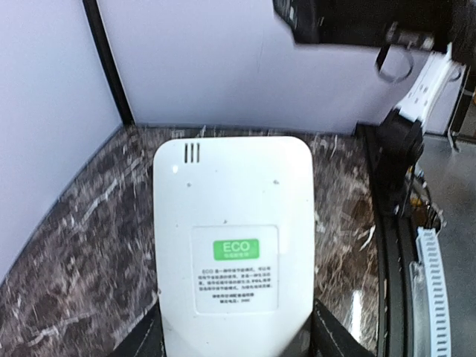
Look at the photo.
What distance separates the green label at <243, 248> from the camera?
A: 80 mm
B: 43 mm

A

The green label at <243, 248>, length end to end?

15 mm

